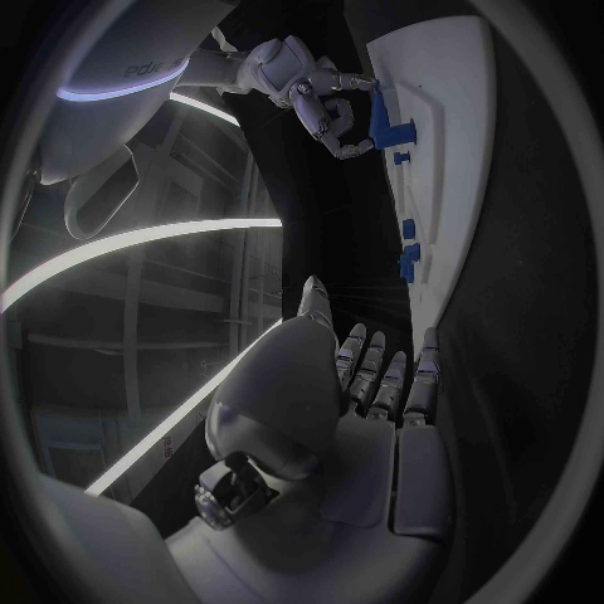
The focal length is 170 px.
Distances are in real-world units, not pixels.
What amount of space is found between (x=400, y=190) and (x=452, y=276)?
195 mm

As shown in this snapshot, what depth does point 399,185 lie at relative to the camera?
8.89 inches

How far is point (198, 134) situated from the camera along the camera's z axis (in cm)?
198.8

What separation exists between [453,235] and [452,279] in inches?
0.99

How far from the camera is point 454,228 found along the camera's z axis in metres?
0.08

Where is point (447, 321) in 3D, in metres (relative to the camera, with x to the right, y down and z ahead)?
(0.120, 0.012, 0.117)

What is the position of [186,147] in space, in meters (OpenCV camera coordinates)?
(-1.819, -1.916, 1.881)

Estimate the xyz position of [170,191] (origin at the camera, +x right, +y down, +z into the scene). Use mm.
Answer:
(-1879, -1245, 1794)

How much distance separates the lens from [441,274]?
114 mm

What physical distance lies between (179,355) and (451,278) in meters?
2.64

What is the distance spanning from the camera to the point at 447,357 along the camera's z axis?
11.6 cm

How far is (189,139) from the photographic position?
1882mm

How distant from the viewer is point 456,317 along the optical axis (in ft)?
0.32

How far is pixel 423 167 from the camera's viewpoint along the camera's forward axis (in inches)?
3.89

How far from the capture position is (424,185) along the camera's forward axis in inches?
4.15

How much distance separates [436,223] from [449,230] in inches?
0.92
